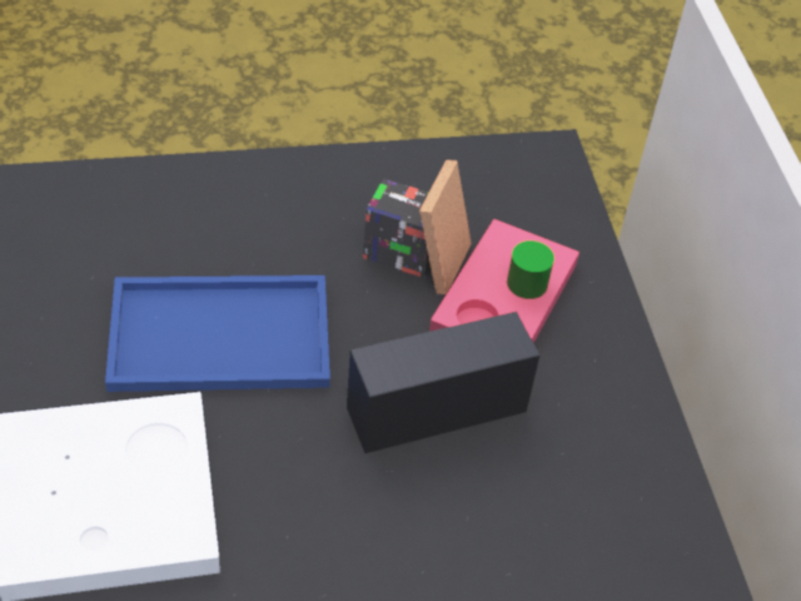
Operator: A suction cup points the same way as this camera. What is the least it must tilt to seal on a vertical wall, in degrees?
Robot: 49
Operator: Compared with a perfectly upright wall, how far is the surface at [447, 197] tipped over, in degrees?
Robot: 15
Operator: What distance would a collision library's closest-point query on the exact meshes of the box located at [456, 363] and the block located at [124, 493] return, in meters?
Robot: 0.129
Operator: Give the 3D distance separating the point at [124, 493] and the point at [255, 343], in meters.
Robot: 0.208
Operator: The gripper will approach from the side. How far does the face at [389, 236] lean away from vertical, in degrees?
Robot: 0
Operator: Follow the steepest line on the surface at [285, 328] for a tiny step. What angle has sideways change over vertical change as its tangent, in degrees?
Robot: 90
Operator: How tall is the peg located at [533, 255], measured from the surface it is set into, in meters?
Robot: 0.040
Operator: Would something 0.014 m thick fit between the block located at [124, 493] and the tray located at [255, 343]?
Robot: Yes.
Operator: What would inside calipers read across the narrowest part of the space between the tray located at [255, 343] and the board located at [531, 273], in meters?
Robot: 0.098
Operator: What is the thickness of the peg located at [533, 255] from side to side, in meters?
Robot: 0.041
